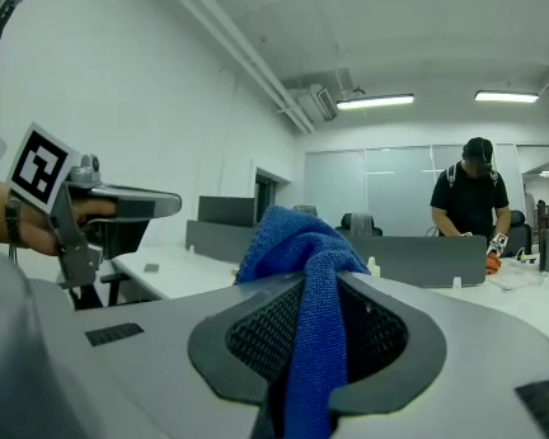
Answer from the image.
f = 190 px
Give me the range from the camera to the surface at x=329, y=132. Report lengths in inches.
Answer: 124.4 in.
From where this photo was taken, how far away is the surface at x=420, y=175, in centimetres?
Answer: 238.6 cm.
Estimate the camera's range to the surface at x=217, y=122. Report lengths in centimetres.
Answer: 197.0 cm.
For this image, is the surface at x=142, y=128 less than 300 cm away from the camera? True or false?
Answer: True.
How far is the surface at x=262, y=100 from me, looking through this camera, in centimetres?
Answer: 255.3 cm.
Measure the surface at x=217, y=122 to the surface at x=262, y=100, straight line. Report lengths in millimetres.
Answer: 1010 mm.
